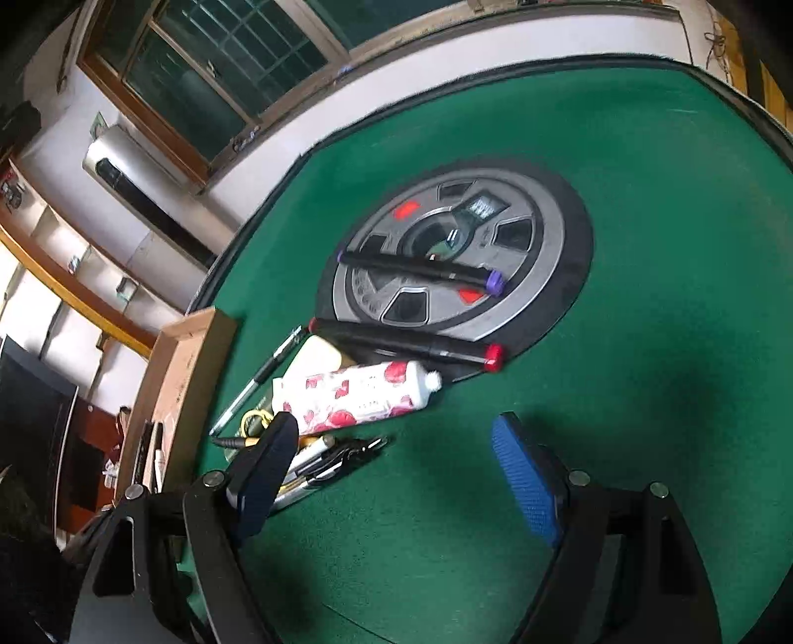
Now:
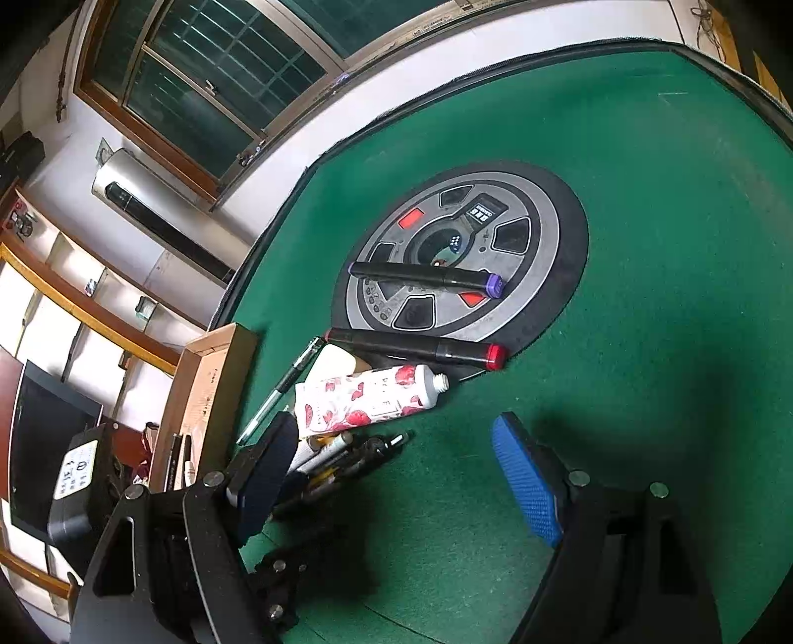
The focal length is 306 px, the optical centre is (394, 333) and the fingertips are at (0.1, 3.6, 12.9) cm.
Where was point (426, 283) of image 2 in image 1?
[421, 276]
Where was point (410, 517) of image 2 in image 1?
[392, 523]
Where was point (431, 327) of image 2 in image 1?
[424, 322]
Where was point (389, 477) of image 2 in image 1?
[369, 481]
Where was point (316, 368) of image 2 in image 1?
[297, 362]
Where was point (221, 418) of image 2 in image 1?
[194, 407]
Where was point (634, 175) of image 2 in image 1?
[641, 184]
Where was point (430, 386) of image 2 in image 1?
[423, 385]
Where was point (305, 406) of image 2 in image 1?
[283, 403]
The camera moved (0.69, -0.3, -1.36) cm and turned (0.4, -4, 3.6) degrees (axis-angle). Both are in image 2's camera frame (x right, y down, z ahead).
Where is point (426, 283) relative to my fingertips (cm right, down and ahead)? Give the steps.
Match in image 1: (421, 276)
Lens distortion: small
Corrected for the turn = (421, 276) rotated by (-0.4, 4, -3.6) degrees = (439, 275)
Disparity in x = 439 - 426 = 13 px
Pixels from centre = 439 - 394 = 45 px
Depth = (focal length * move right - pixels from centre * move ahead) / disparity = (306 * 0.69 - 45 * (-1.36)) / 13 = (211.14 - (-61.2)) / 13 = 272.34 / 13 = 20.9 cm
Right of the camera = (x - centre x) * depth / focal length = (426 - 394) * 20.9 / 306 = 2.2 cm
Down from the camera = (y - centre y) * depth / focal length = (283 - 333) * 20.9 / 306 = -3.4 cm
Offset = (right, down, depth) - fingertips = (2.2, -3.4, 20.9) - (0.1, 3.6, 12.9) = (2.1, -7.0, 8.0) cm
Between the fingers? no
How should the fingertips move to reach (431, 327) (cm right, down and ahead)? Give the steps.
Match in image 1: (424, 322)
Lens distortion: small
Corrected for the turn = (424, 322) rotated by (-0.4, 4, -3.6) degrees = (445, 321)
Disparity in x = 445 - 431 = 14 px
Pixels from centre = 445 - 394 = 51 px
Depth = (focal length * move right - pixels from centre * move ahead) / disparity = (306 * 0.69 - 51 * (-1.36)) / 14 = (211.14 - (-69.36)) / 14 = 280.5 / 14 = 20.0 cm
Right of the camera = (x - centre x) * depth / focal length = (431 - 394) * 20.0 / 306 = 2.4 cm
Down from the camera = (y - centre y) * depth / focal length = (327 - 333) * 20.0 / 306 = -0.4 cm
Offset = (right, down, depth) - fingertips = (2.4, -0.4, 20.0) - (0.1, 3.6, 12.9) = (2.3, -4.0, 7.1) cm
Between the fingers? no
